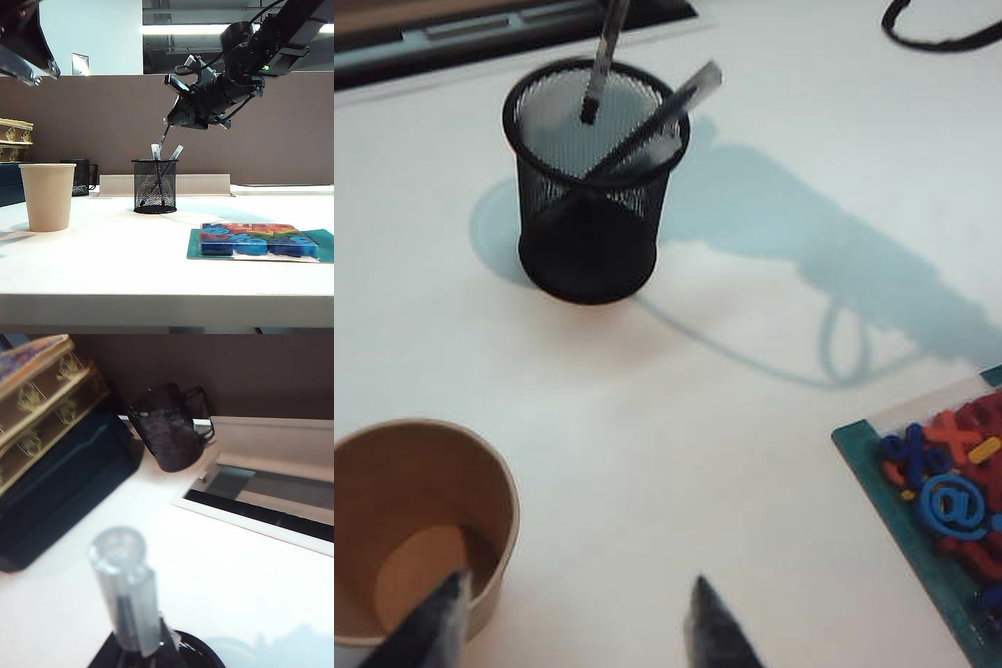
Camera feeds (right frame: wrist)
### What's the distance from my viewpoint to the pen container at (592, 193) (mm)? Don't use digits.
three hundred millimetres

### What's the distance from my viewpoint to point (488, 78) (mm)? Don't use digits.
four hundred sixty-nine millimetres

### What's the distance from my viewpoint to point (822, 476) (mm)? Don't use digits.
three hundred forty millimetres

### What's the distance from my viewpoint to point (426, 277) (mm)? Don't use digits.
three hundred seventy-one millimetres

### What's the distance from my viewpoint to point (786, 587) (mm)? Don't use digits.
three hundred seven millimetres

